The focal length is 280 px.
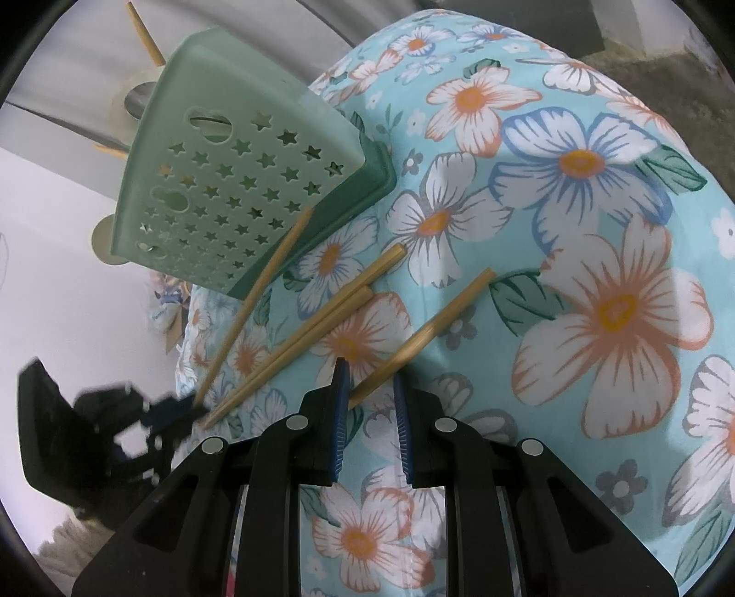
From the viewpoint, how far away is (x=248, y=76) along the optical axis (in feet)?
0.287

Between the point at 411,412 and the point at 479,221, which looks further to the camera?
the point at 479,221

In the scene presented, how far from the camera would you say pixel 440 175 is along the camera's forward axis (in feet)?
0.455

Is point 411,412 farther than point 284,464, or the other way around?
point 411,412

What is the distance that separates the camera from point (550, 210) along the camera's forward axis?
9.9 centimetres

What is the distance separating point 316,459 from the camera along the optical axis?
67 millimetres

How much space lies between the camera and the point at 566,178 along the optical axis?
0.096m

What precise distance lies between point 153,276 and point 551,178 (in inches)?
74.51

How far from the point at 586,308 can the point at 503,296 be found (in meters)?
0.035

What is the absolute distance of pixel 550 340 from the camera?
3.50 inches

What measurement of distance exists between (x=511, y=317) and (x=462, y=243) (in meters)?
0.042

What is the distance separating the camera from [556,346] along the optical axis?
0.087 m

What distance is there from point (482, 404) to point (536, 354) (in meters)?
0.029

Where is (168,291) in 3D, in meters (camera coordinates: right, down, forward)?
(-1.157, -0.063, 1.277)

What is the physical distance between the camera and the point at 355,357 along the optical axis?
147 millimetres

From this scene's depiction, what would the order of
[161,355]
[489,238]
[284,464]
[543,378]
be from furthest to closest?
[161,355], [489,238], [543,378], [284,464]

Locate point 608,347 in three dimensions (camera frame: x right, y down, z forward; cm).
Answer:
(8.2, 1.6, 7.3)

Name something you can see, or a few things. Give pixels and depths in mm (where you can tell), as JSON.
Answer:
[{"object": "green star-perforated plastic holder", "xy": [230, 183]}, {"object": "single chopstick", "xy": [427, 335], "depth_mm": 115}]
